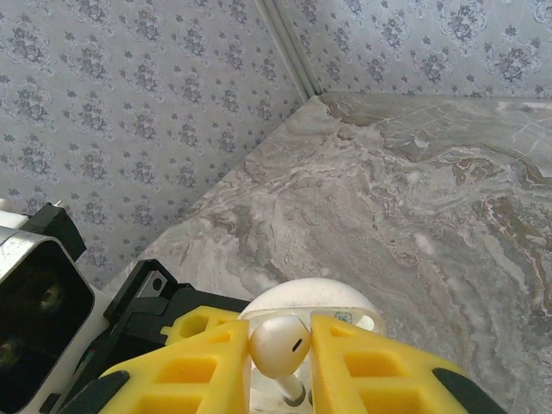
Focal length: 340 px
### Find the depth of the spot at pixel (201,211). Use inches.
25 in, roughly.

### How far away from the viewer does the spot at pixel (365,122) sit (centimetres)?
Estimated at 59 cm.

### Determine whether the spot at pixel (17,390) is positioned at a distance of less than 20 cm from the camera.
Yes

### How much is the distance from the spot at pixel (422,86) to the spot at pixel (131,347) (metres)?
Close to 0.60 m.

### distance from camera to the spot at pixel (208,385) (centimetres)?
The camera is 6 cm from the spot at pixel (208,385).

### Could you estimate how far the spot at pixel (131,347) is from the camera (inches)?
Looks like 5 in.

